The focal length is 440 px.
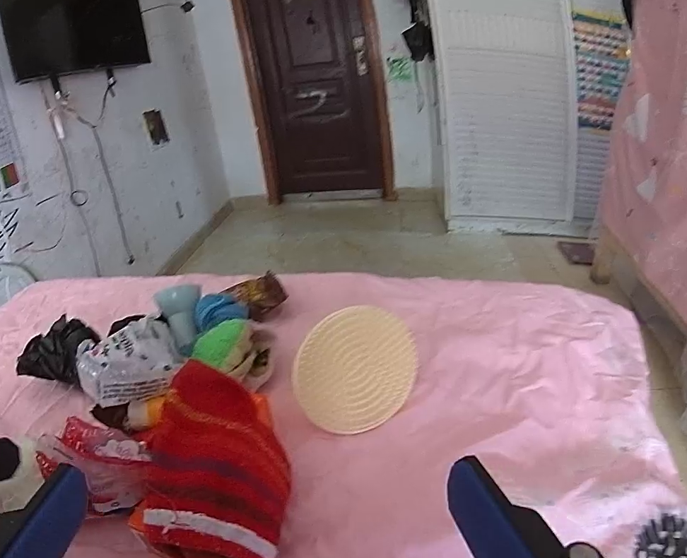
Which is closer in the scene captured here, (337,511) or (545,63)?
(337,511)

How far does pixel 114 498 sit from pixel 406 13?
2933 millimetres

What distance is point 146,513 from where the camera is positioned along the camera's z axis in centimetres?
11.2

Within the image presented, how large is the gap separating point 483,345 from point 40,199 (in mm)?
1510

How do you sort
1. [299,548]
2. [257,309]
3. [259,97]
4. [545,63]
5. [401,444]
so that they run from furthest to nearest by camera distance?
[259,97]
[545,63]
[257,309]
[401,444]
[299,548]

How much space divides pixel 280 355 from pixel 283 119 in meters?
2.85

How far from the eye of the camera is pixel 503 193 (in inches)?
92.09

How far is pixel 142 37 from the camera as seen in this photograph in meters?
1.76

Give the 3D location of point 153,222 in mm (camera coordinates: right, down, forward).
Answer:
(-933, -303, 2007)

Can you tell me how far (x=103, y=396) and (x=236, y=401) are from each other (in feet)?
0.23

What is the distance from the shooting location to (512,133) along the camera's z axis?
217.3 centimetres

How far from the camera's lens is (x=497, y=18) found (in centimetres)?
187.9

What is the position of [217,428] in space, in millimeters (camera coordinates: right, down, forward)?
(-46, 55, 147)

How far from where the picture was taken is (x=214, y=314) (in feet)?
0.86

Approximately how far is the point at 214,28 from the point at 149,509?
10.107ft

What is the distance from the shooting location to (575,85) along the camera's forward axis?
1.99m

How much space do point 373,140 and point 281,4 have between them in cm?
113.6

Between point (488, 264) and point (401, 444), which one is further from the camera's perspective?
point (488, 264)

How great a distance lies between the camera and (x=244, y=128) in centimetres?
285.3

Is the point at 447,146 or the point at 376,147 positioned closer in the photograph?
the point at 447,146

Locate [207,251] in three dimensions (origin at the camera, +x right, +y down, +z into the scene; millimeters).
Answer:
(-787, -174, 2450)

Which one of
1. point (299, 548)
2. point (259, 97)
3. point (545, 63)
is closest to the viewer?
point (299, 548)

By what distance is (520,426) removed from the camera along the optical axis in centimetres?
20.3
